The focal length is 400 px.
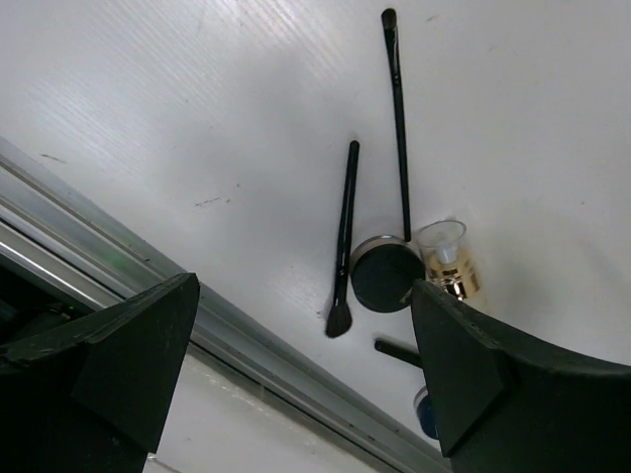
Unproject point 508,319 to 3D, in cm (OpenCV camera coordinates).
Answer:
(18.9, 8.1, 38.3)

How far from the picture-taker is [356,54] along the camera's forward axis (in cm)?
28.0

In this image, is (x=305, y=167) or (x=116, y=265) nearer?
(x=305, y=167)

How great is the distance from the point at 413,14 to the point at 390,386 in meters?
0.338

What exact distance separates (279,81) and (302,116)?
0.029 meters

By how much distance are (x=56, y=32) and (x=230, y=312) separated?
0.251 meters

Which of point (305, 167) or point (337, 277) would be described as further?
point (337, 277)

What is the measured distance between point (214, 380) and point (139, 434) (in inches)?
11.76

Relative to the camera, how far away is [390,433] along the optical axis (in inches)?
17.67

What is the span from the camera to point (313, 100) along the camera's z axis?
11.44 inches

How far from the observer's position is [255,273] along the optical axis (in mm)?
344

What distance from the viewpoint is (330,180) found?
316 mm

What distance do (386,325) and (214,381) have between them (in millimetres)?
176

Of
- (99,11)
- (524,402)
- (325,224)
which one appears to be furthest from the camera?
(325,224)

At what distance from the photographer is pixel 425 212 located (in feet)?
1.090

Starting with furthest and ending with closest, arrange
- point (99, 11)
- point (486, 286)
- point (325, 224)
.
point (486, 286) > point (325, 224) > point (99, 11)

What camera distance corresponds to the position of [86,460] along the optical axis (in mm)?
81

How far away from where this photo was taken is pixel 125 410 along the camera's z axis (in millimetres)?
96

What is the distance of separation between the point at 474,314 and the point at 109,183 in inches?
11.43

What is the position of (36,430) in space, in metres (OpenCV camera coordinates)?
(-0.047, 0.033, 0.066)

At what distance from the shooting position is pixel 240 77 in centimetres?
28.1

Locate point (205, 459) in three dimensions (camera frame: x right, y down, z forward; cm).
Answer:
(-12.0, 24.4, 42.7)
